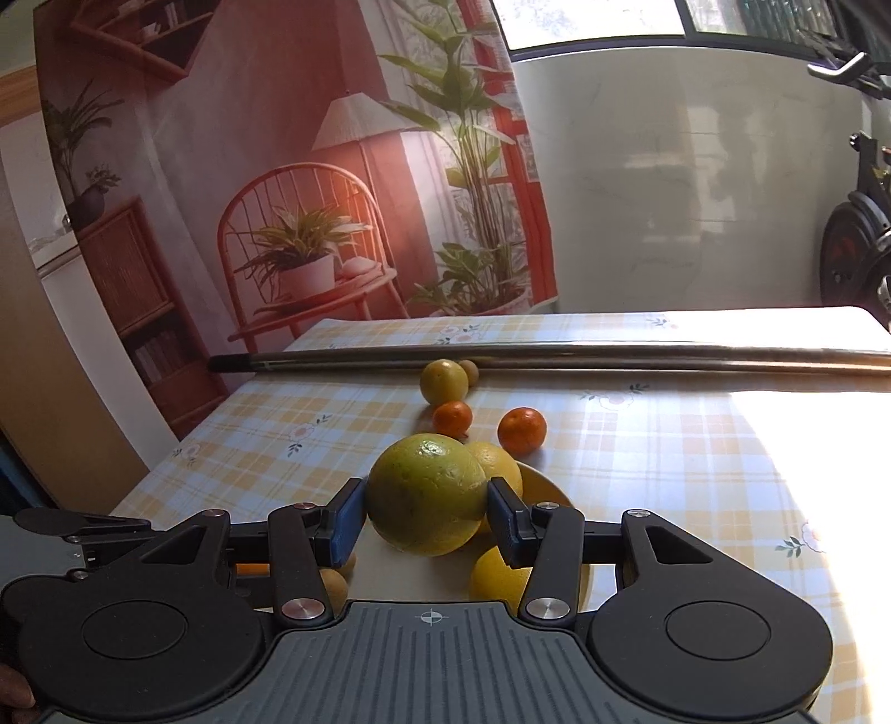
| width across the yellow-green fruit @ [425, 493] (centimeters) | 3.9 |
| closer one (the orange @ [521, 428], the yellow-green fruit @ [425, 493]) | yellow-green fruit |
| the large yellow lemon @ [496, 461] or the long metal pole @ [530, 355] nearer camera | large yellow lemon |
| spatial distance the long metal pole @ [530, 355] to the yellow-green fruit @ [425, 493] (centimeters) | 31.1 |
